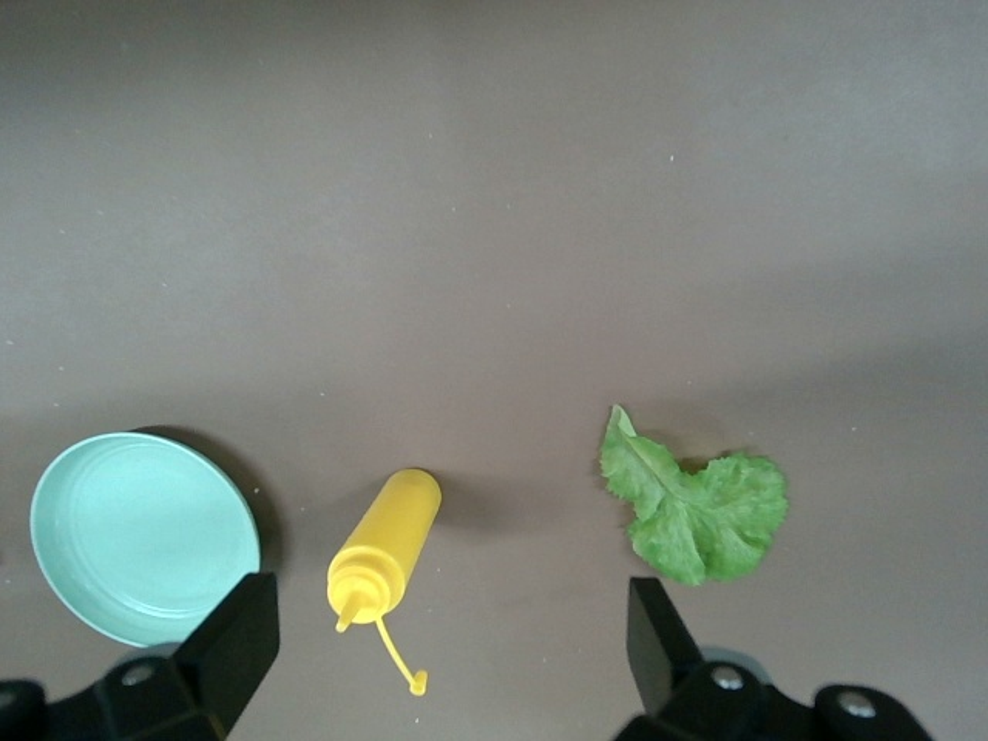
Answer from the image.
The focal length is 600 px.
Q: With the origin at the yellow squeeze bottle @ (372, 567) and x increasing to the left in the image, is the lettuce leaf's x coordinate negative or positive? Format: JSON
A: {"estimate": "negative"}
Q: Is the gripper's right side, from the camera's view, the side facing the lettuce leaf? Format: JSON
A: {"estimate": "yes"}
